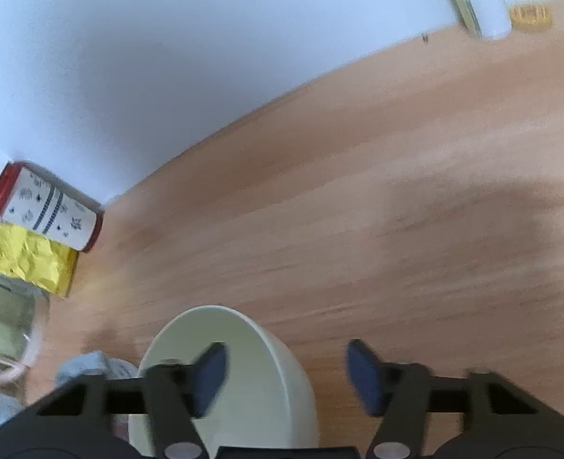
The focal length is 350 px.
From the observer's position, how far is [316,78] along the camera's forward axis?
0.324m

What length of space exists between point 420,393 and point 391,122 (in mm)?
212

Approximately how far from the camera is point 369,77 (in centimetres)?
28.0

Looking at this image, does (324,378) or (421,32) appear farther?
(421,32)

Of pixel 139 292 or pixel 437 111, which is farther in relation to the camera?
pixel 139 292

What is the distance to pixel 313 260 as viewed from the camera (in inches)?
9.13

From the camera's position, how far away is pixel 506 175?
17.4 centimetres

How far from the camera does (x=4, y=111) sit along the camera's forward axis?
0.332 metres

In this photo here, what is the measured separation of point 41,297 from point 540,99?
75.6 cm

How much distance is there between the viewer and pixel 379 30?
0.886 ft

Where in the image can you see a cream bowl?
[240, 380]

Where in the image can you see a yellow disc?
[529,17]

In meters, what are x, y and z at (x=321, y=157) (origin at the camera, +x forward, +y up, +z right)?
(0.272, 0.056, 0.030)

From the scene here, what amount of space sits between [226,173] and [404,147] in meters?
0.179

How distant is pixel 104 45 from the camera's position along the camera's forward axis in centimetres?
28.2

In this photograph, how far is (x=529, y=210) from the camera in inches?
6.20

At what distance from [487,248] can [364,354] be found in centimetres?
10.8

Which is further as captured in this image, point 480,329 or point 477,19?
point 477,19

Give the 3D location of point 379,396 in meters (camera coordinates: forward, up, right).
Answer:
(0.082, -0.043, 0.025)
